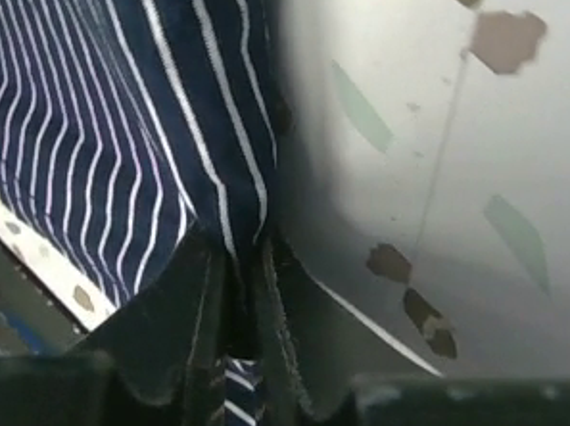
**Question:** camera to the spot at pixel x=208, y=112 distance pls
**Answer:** 12 centimeters.

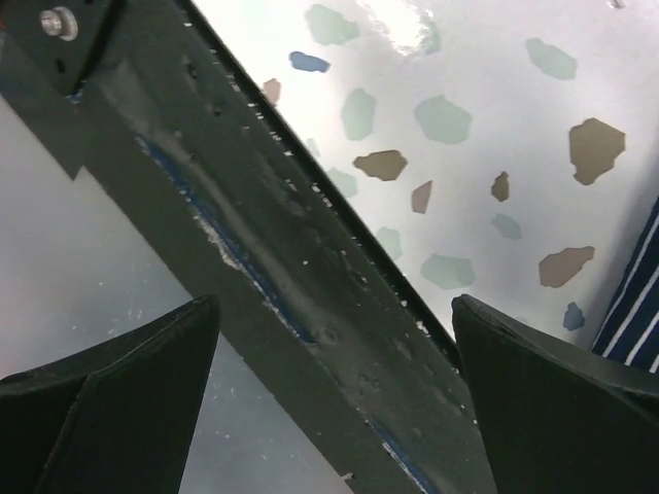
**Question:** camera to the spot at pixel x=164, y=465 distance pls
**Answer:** 10 centimeters.

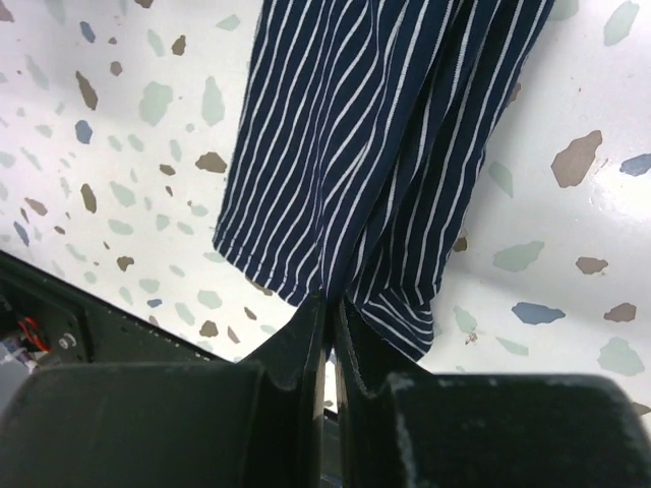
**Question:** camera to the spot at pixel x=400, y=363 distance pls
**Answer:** 8 centimeters.

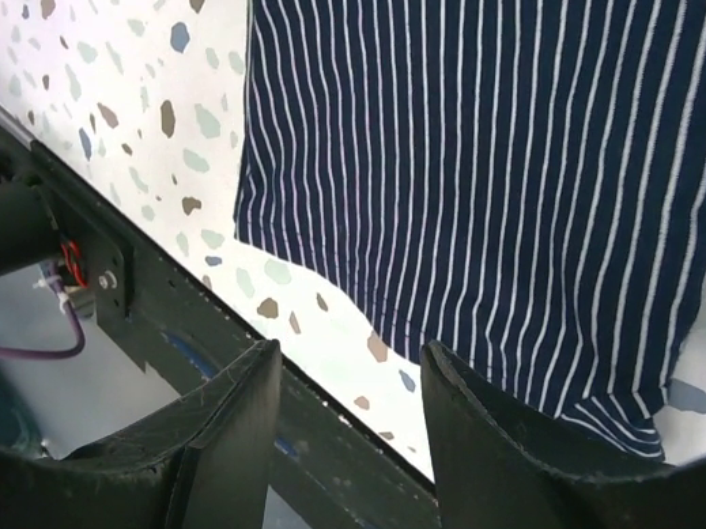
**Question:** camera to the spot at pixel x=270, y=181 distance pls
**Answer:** 24 centimeters.

